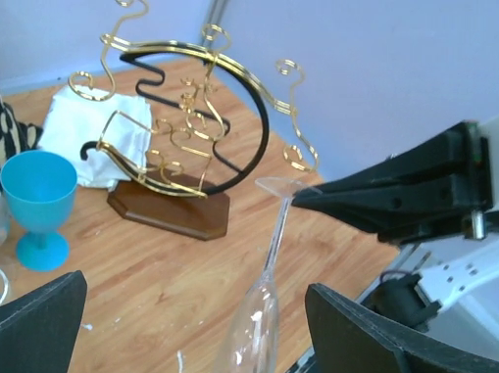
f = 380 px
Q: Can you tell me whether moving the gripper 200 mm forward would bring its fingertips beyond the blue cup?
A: No.
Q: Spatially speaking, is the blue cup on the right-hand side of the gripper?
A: No.
